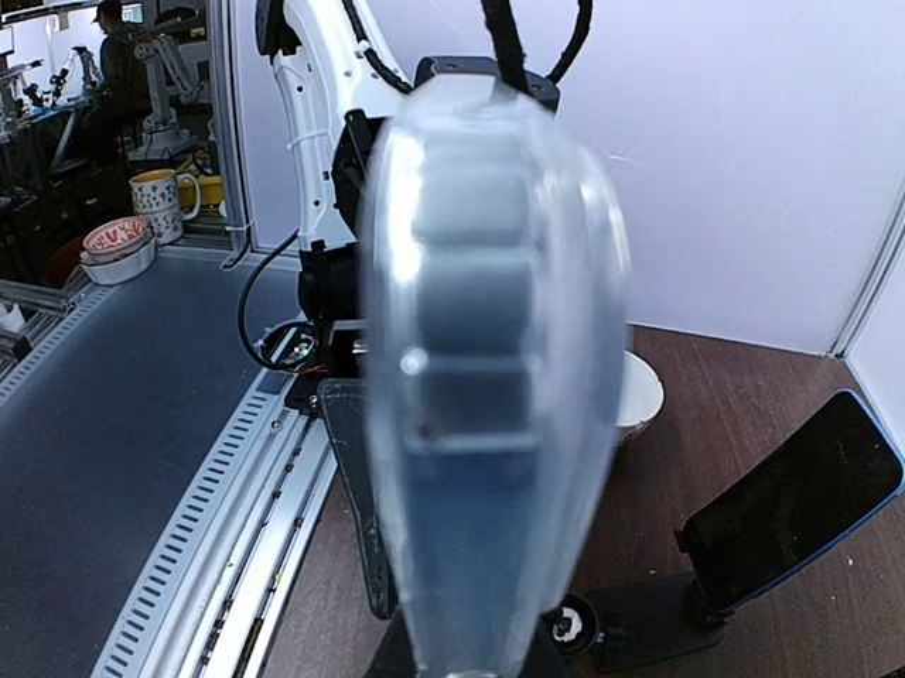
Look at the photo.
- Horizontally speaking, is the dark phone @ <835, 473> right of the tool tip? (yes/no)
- yes
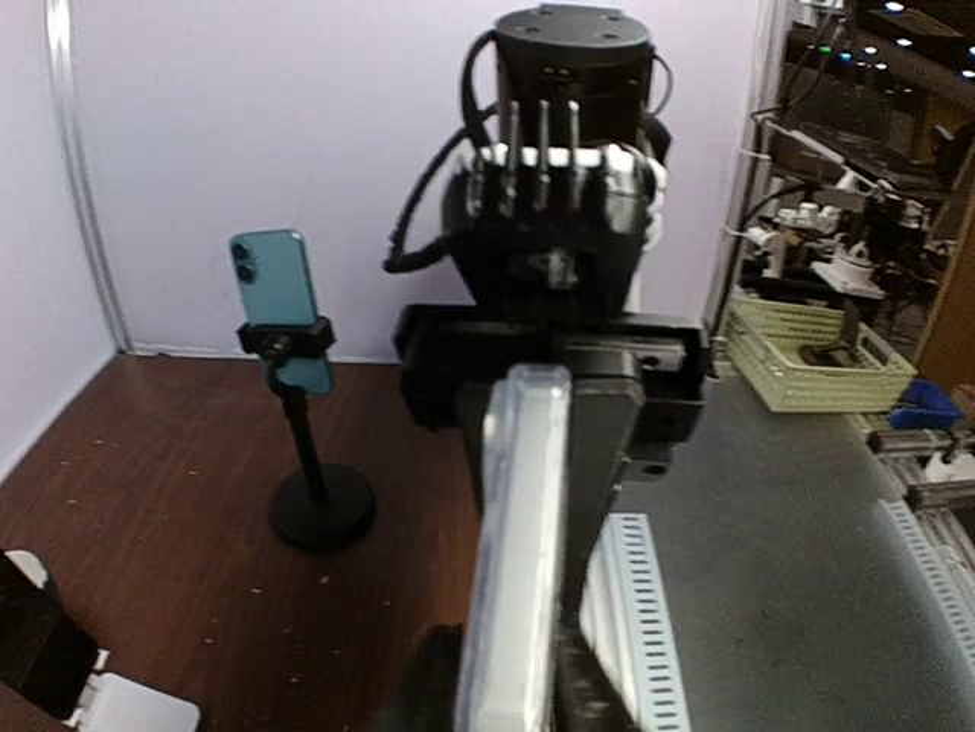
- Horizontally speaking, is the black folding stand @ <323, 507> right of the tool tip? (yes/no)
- no
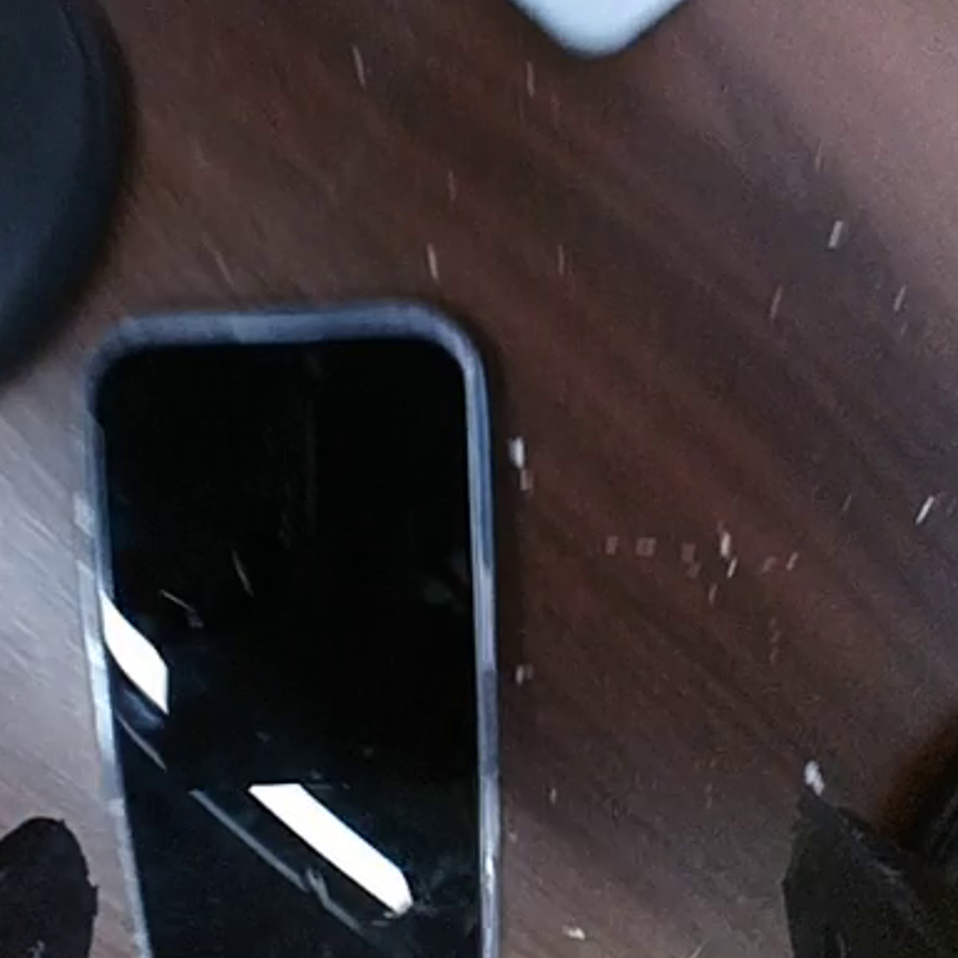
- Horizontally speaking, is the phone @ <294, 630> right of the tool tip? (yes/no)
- no
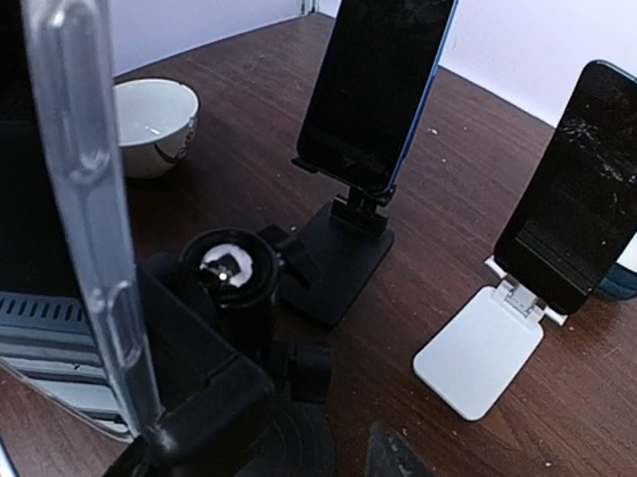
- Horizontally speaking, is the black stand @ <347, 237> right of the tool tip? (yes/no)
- yes
